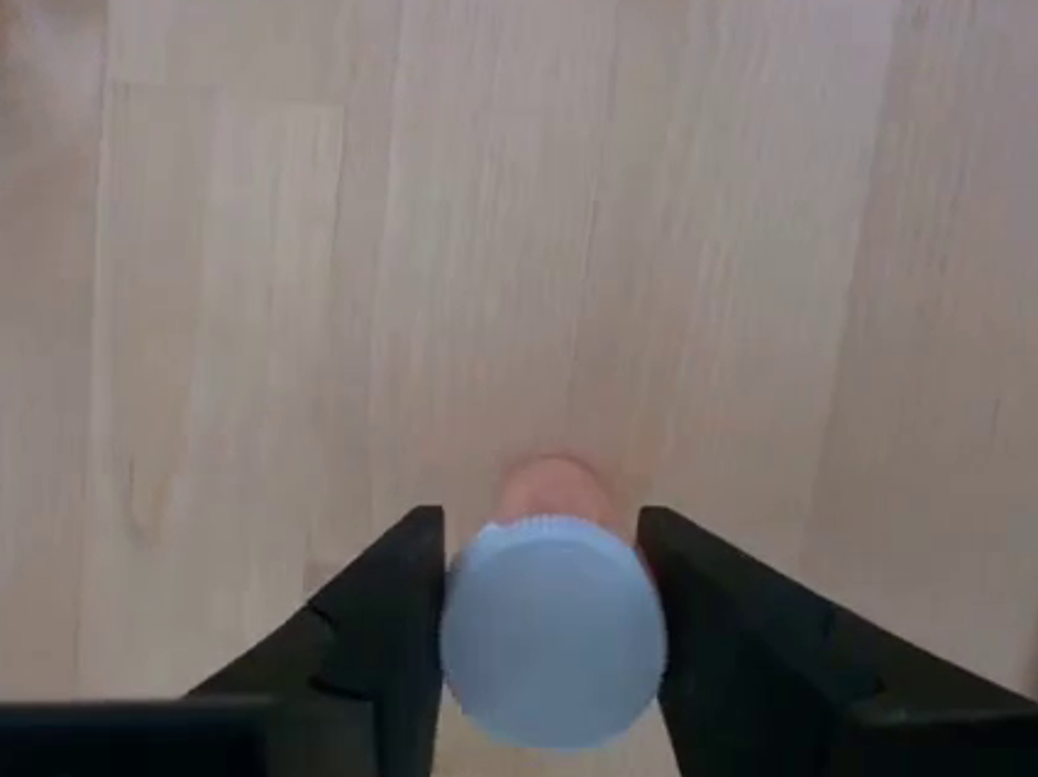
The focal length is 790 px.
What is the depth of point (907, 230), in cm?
13.9
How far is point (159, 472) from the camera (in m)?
0.158
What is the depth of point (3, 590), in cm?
16.5
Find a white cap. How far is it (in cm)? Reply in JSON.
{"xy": [553, 631], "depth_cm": 8.8}
